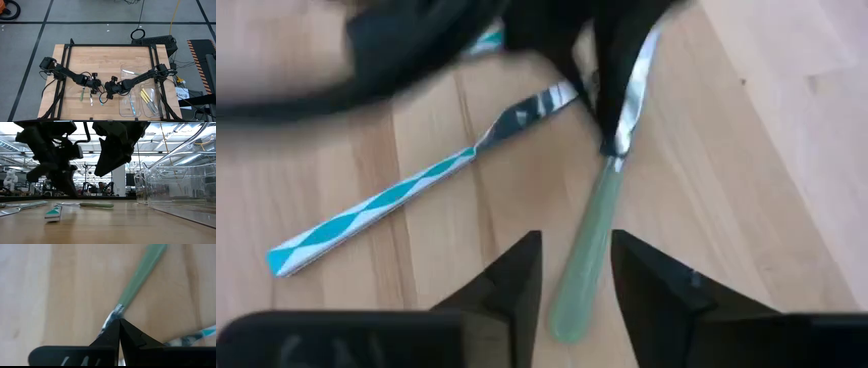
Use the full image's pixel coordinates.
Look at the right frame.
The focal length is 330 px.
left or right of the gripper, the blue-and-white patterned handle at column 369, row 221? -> Left.
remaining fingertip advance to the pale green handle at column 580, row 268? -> 0.057m.
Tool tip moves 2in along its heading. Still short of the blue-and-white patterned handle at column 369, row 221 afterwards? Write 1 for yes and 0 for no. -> 1
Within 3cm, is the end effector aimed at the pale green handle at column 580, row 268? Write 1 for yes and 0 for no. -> 0
